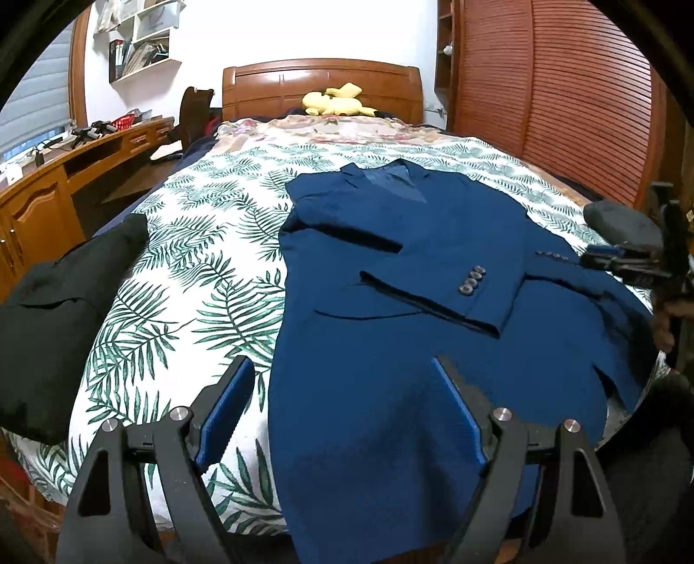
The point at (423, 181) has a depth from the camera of 20.7 in.
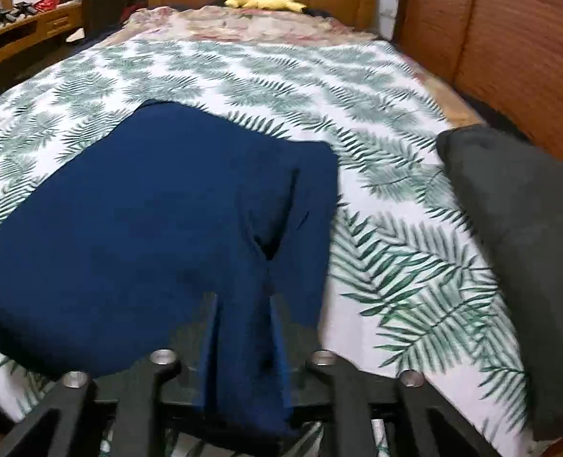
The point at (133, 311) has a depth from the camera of 4.7 in.
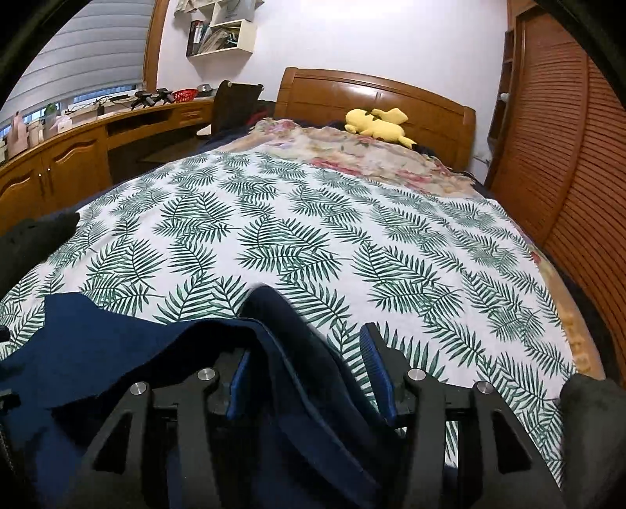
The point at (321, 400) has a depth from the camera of 4.0 in.
